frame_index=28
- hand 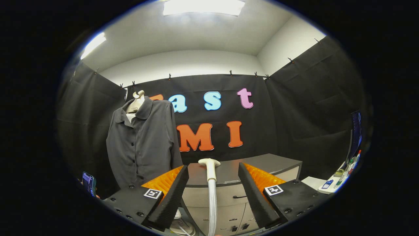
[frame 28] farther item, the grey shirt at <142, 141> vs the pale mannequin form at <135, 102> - the pale mannequin form
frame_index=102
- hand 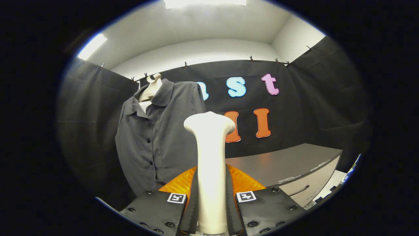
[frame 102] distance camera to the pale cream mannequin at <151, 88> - 42.2 centimetres
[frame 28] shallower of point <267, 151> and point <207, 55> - point <267, 151>
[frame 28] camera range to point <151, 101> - 49.3 centimetres
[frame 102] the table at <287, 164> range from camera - 32.7 centimetres
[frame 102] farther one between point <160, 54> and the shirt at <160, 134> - point <160, 54>
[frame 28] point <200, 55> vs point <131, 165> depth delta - 161.8 centimetres
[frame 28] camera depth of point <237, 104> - 124.6 centimetres
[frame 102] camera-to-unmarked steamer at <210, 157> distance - 12.0 centimetres
